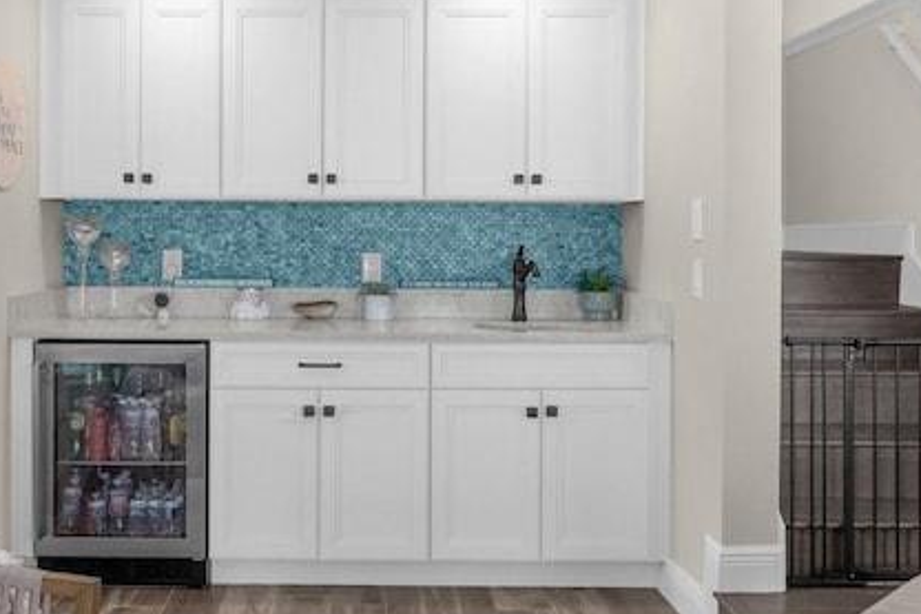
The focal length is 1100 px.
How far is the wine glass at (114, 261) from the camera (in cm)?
435.9
